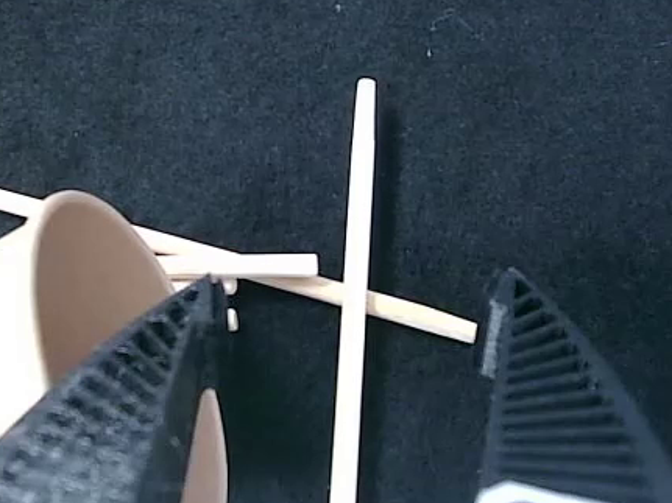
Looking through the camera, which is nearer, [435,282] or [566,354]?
[566,354]

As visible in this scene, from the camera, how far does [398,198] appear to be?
186mm

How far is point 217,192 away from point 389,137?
49 mm

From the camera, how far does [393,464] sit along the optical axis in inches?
6.75

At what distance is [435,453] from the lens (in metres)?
0.171

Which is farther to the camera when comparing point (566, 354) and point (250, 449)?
point (250, 449)

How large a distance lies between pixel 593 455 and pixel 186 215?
12.2 centimetres

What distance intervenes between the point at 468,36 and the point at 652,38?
47 millimetres

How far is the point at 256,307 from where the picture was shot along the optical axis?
0.181m

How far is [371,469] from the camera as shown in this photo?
172 mm

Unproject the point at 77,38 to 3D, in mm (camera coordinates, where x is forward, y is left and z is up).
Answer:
(202, 77, 63)

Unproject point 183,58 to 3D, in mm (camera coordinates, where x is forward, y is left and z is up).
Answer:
(199, 44, 56)

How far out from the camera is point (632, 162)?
0.184 metres

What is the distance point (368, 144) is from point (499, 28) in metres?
0.050

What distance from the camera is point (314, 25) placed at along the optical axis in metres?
0.199

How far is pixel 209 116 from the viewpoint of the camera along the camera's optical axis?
0.638ft

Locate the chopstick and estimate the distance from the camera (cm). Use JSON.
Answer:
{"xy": [362, 151], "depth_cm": 18.5}
